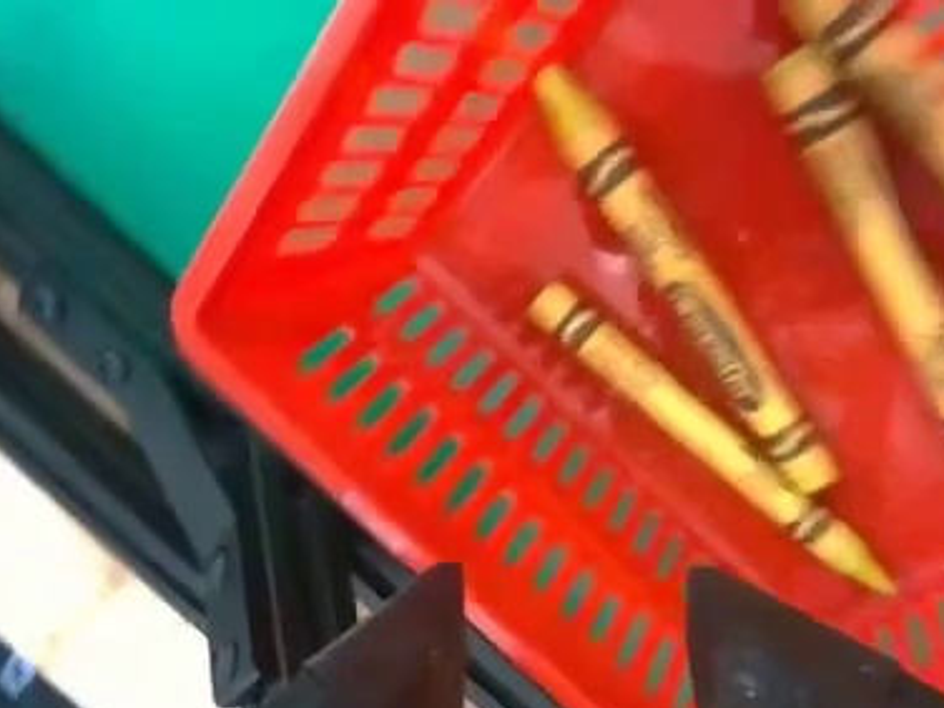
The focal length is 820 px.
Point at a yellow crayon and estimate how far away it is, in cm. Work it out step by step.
Location: (616, 184)
Opposite edges: (542, 71), (821, 488)
Span in the image = sqrt((821 - 542)^2 + (488 - 71)^2) = 502 px
True span ≈ 9.2 cm
Depth = focal length * true span / span in the image = 820 * 9.2 / 502 = 15.0 cm
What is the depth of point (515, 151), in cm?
15.3
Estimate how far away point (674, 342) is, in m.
0.158
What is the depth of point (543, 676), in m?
0.136
